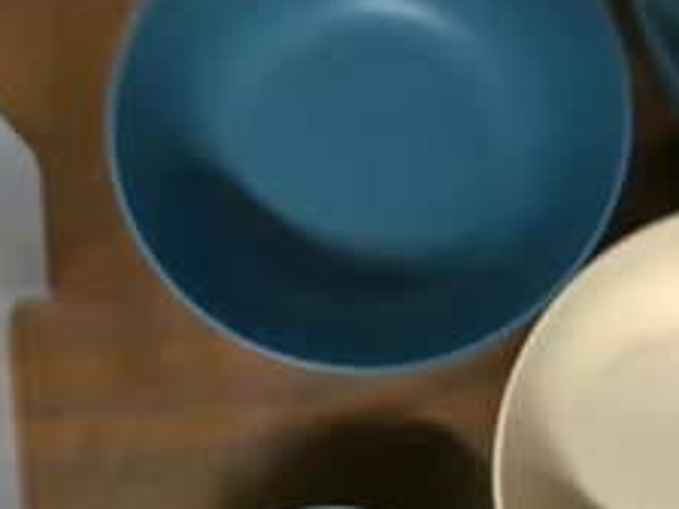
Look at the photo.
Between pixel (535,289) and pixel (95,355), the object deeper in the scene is pixel (95,355).
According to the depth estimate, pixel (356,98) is 38.8cm from the camera.
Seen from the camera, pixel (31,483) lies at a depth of 37.5cm.
